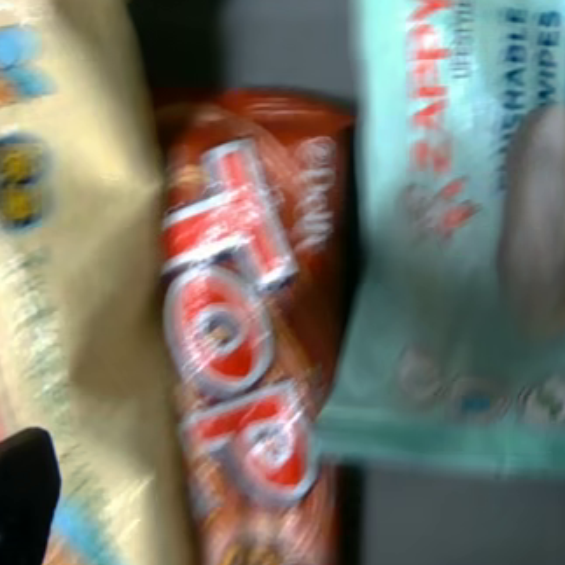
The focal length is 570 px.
> Give me the in-plane correction for aiming the gripper at the mint-green plastic wipes packet located at (x=557, y=55). (Unit: mm)
right by 41 mm and up by 61 mm
> Say the depth of the mint-green plastic wipes packet located at (x=557, y=55). (Unit: mm)
99 mm
